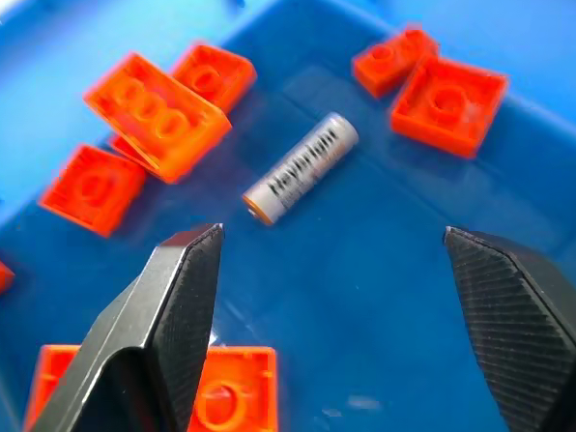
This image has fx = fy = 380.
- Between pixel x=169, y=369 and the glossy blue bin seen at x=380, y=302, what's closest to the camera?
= pixel x=169, y=369
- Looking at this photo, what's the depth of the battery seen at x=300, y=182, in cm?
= 14.2
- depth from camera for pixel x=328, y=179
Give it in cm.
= 14.8
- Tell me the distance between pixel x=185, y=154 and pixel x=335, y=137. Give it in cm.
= 5.6
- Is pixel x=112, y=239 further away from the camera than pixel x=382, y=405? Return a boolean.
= True
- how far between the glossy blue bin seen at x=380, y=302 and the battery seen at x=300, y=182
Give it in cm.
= 5.1
